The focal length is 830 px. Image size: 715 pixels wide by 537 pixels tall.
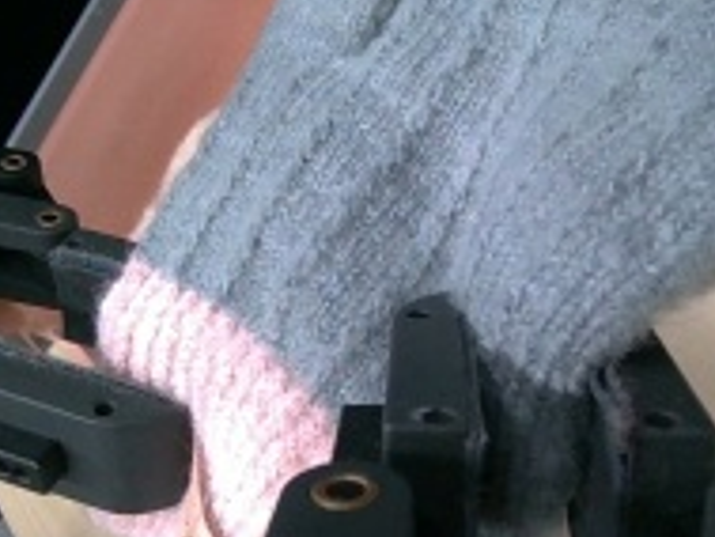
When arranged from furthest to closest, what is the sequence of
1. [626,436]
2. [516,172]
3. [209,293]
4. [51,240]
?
[51,240] → [209,293] → [516,172] → [626,436]

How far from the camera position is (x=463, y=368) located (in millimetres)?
82

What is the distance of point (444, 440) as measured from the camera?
0.07 m

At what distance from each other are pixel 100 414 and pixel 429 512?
0.07 m

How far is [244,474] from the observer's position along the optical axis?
0.371ft

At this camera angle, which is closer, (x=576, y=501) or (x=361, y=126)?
(x=576, y=501)

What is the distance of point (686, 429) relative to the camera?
71mm

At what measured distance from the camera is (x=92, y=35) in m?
0.39

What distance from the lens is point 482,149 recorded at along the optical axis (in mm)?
100

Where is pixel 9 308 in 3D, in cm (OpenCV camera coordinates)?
(-7.6, 0.9, 18.8)

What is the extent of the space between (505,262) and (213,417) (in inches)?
1.98

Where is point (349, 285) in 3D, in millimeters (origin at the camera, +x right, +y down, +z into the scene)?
(-1, 2, 109)

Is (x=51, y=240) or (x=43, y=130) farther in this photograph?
(x=43, y=130)

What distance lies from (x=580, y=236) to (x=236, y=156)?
0.06m

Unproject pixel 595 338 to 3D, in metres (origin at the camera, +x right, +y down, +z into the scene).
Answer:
(0.025, 0.007, 0.085)

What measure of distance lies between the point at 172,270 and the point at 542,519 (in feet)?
0.23

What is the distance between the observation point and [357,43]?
4.69 inches

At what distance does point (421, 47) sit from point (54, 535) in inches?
14.89

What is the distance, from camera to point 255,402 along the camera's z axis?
0.12 meters

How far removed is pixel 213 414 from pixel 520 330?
50 millimetres

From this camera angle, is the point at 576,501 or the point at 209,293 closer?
the point at 576,501

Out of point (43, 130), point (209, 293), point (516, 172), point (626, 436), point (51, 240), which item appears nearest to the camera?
point (626, 436)

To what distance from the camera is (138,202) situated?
427mm
